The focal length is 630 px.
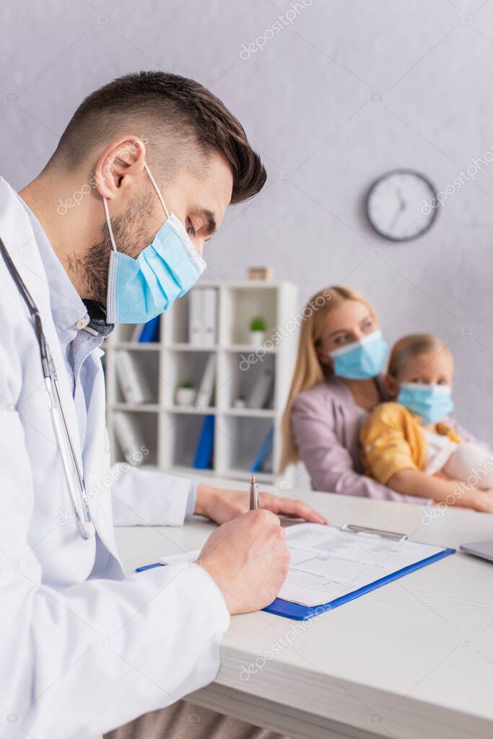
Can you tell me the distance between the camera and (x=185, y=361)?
12.2 ft

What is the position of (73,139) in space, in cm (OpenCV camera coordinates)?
(-28, -37, 102)

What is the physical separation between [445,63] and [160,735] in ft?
10.9

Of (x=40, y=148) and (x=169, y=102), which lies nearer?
(x=169, y=102)

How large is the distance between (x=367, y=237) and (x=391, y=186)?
284 mm

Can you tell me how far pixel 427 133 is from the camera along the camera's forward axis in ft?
10.7

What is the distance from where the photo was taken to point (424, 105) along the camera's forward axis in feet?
10.7

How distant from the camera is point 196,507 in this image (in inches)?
46.2

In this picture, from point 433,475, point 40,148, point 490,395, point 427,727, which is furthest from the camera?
point 40,148

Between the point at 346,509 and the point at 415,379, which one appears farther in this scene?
the point at 415,379

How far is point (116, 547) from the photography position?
907 mm

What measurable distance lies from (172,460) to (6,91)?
2467 millimetres

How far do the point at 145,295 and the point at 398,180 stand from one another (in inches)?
101

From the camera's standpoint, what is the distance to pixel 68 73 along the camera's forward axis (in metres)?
3.78

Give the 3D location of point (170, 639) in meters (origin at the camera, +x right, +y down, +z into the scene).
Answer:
(-0.08, 0.27, 0.63)

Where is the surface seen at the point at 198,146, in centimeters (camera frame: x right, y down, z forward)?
(-8, -37, 104)

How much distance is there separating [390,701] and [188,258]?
76 cm

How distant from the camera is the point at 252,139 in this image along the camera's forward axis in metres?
3.59

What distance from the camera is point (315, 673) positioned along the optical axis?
0.59 metres

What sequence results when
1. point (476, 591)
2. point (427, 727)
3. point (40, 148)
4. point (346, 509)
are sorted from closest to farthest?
point (427, 727), point (476, 591), point (346, 509), point (40, 148)

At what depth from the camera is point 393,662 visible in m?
0.60

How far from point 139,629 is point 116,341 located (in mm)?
3083

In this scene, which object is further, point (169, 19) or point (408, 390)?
point (169, 19)
